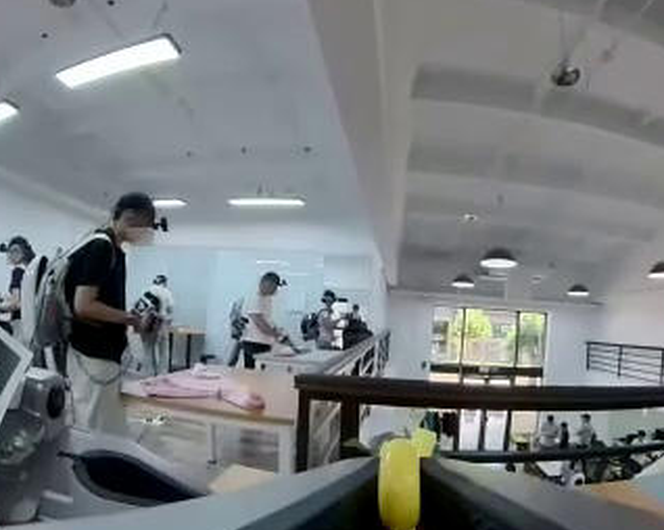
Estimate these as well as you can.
Prompt: From the camera's viewpoint, is the point at (621, 397) closer in than the point at (512, 130)? Return a boolean.
Response: true

Prompt: Estimate the true distance between the point at (650, 101) and the point at (621, 397).
Response: 3.55 metres

Prompt: Can you tell if the point at (529, 305) is closer to the camera than the point at (168, 76)? Return a boolean.
Response: false

Prompt: the depth at the point at (650, 101)?
Response: 2.12 metres

Prompt: Which of the point at (500, 458) and the point at (328, 261) is at the greater distance from the camera?
Response: the point at (328, 261)

